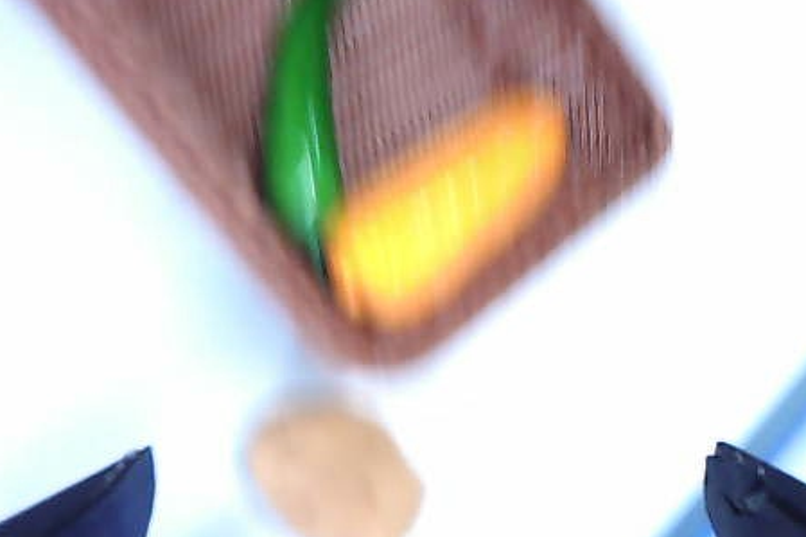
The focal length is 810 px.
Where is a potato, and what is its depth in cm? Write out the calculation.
Location: (336, 480)
Edges: (288, 525), (383, 430)
Size in pixels = √((383 - 288)² + (525 - 430)²) = 134 px
Physical size ≈ 6.3 cm
Depth = focal length · physical size / size in pixels = 810 · 6.3 / 134 = 38.1 cm
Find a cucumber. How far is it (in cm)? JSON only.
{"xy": [306, 110], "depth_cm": 36.3}
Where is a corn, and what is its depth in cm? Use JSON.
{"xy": [449, 209], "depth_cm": 36.3}
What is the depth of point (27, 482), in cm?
36.7
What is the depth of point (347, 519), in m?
0.386
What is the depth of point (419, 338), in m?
0.348
